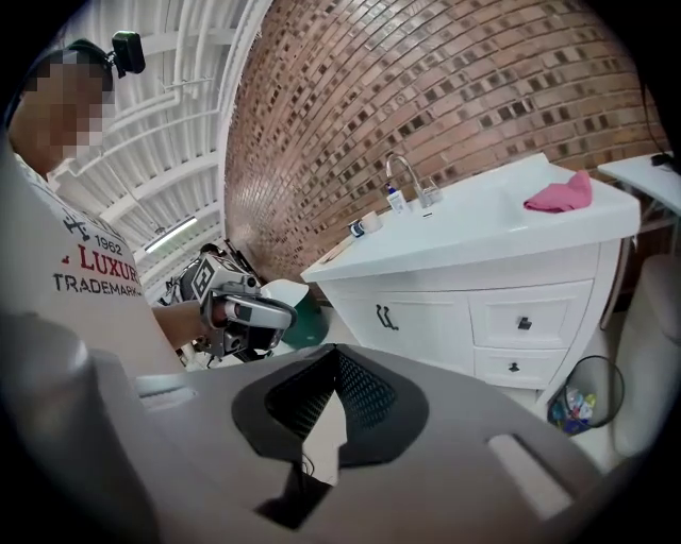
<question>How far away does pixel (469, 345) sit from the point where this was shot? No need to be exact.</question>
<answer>Approximately 16in.</answer>
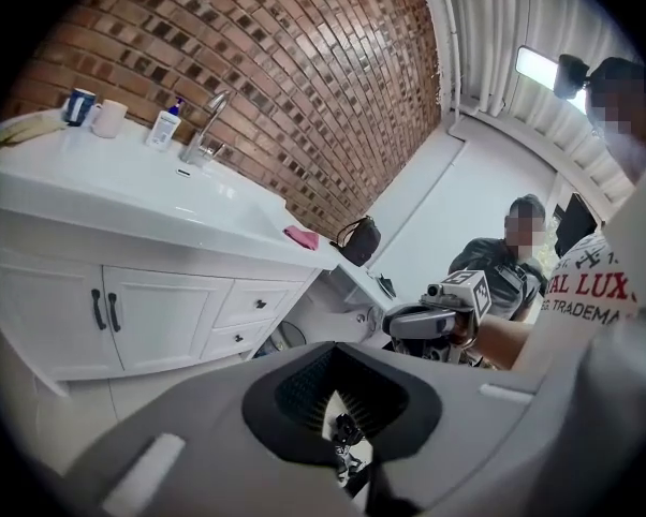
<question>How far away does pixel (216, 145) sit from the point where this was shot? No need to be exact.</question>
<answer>Approximately 21in.</answer>
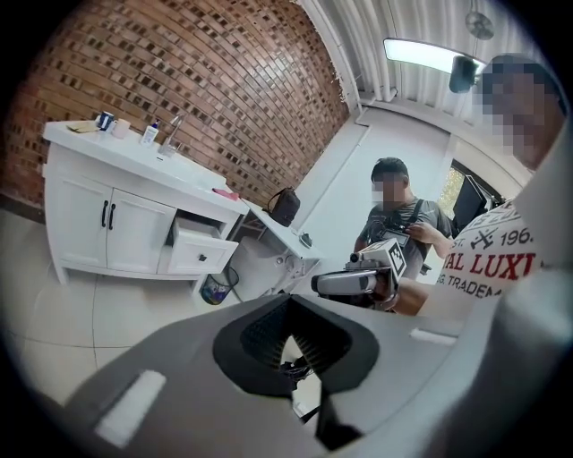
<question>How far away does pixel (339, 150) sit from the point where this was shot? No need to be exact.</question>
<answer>Approximately 63in.</answer>
